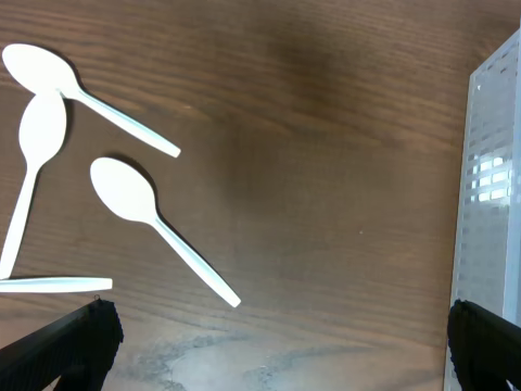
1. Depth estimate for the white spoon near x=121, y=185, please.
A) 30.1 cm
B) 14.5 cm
A
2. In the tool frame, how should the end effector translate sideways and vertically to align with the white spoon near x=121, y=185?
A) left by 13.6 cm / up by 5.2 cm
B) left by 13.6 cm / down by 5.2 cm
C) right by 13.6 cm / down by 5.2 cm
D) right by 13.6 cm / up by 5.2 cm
B
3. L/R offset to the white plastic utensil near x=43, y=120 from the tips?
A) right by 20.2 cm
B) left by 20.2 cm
B
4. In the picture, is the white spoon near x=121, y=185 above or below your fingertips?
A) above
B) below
A
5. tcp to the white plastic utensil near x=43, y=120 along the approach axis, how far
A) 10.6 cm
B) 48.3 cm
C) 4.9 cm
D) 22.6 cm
D
